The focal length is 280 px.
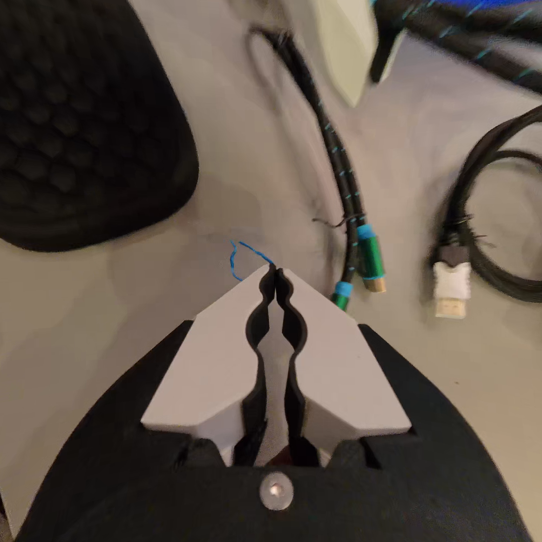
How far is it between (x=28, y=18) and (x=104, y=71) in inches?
2.02

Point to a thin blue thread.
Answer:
(232, 261)

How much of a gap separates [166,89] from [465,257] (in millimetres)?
213

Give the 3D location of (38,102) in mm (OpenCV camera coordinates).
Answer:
(-127, -90, 167)

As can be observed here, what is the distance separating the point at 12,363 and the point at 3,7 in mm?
201

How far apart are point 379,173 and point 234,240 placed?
0.12 metres

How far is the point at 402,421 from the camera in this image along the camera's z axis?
2.43 inches

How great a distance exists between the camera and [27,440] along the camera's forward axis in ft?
0.44

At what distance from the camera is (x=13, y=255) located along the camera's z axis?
0.16 metres

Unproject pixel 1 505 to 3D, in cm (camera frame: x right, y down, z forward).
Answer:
(-15.6, 13.7, 15.5)

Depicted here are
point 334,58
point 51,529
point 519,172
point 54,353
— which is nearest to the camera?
point 51,529

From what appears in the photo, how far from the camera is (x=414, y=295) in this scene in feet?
0.62

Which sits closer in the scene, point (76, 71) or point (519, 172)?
point (76, 71)

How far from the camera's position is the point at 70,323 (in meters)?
0.15

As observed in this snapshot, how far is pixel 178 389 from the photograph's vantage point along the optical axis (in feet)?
0.23

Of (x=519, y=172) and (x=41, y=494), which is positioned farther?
(x=519, y=172)

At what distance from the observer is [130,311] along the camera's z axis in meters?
0.16

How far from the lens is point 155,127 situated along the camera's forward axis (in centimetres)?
17.5
